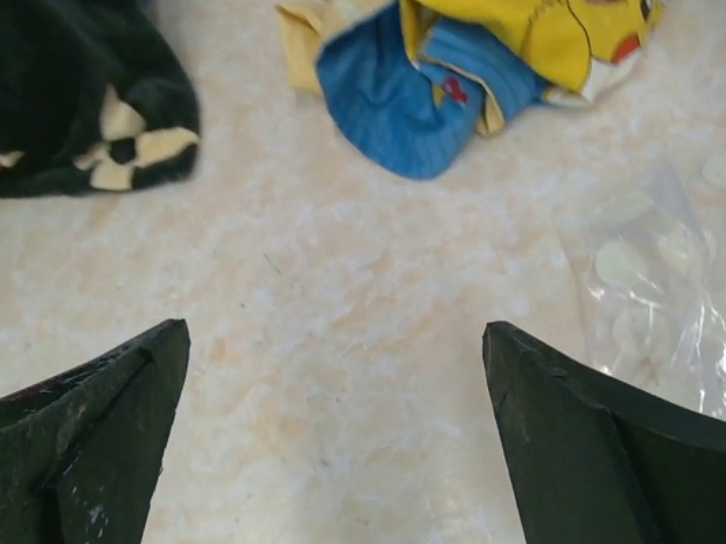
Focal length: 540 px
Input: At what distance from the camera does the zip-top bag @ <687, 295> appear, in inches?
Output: 12.1 in
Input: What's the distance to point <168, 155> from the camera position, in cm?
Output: 47.8 cm
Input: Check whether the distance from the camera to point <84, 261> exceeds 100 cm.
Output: nope
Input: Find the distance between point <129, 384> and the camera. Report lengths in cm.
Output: 10.8 cm
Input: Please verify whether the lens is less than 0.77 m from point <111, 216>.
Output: yep
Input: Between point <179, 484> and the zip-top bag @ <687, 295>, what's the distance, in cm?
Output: 35.2 cm
